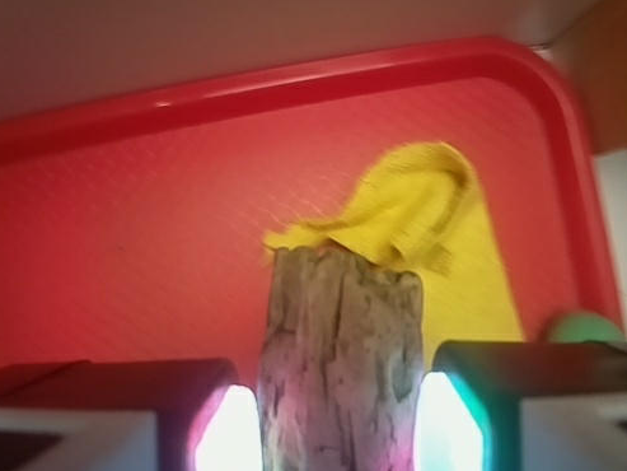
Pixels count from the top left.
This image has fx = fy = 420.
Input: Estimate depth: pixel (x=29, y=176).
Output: 8.4 inches
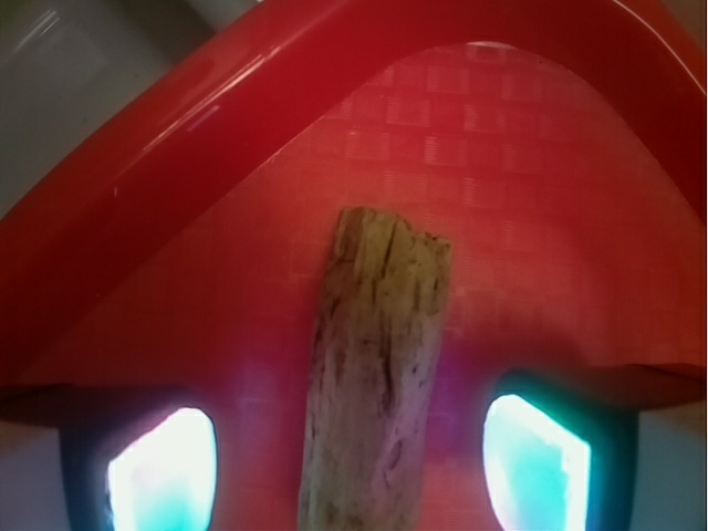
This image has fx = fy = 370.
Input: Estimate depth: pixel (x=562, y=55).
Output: 2.5 inches
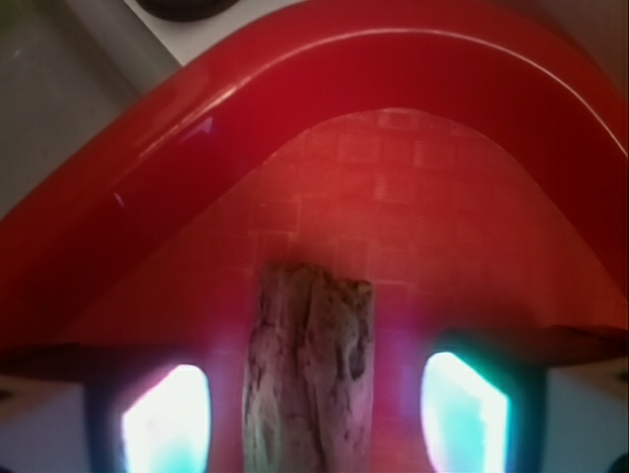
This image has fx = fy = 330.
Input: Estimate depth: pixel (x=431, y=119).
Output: 2.3 inches
